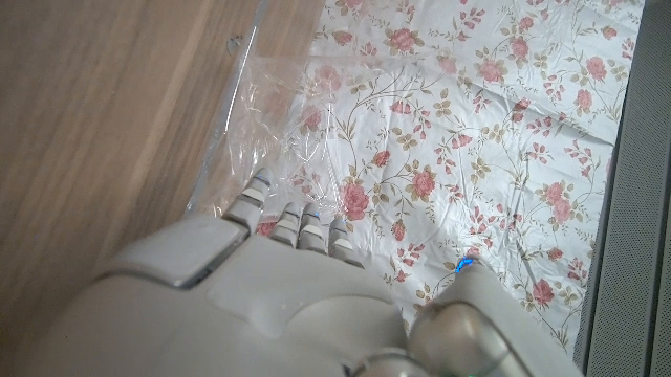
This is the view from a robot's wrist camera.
Tell me how far into the scene pixel x=359, y=51 sits, measured from the camera. Tell me briefly. Depth: 56.0 cm.
How far apart are pixel x=186, y=161 and pixel x=599, y=316 in real space, point to point? Answer in a sentence. I'd say 169.2 cm.
What's the difference between how far pixel x=293, y=131 is and how far pixel x=249, y=154 is from the camera? Answer in a sentence. Pixel x=293, y=131 is farther by 18.9 cm.
depth of pixel x=599, y=316
Answer in a sentence. It's 108.3 cm away.
What distance is there between pixel x=398, y=21 and pixel x=359, y=51? Answer in a sentence. It comes to 12.8 cm.
